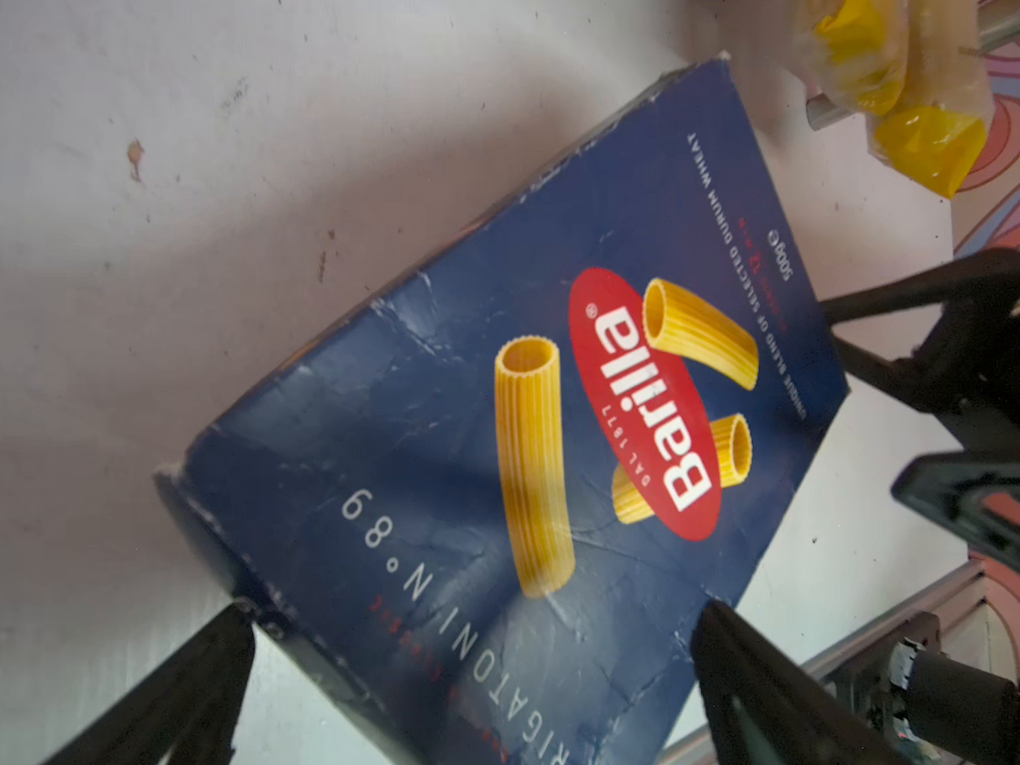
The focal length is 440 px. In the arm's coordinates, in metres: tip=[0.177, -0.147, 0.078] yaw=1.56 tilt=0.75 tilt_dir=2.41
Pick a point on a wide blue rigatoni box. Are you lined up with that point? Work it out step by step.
Wide blue rigatoni box: pixel (477, 503)
Going straight down, the gripper lands at: (461, 629)
Gap right in the image ≈ 0.004 m
Gap up in the image ≈ 0.025 m
Image right, in the arm's axes = (cos(yaw), sin(yaw)) = (cos(1.56), sin(1.56)) = (0.011, 1.000)
Image up, in the arm's axes = (-sin(yaw), cos(yaw)) = (-1.000, 0.011)
Move = gap right * image right + gap up * image up = 0.004 * (0.011, 1.000) + 0.025 * (-1.000, 0.011) = (-0.025, 0.004) m
New position = tip + move = (0.177, -0.147) + (-0.025, 0.004) = (0.152, -0.143) m
Distance to move = sqrt((-0.025)^2 + 0.004^2) = 0.025 m
Lined up (within 0.02 m)? 0.025 >= 0.02, so no
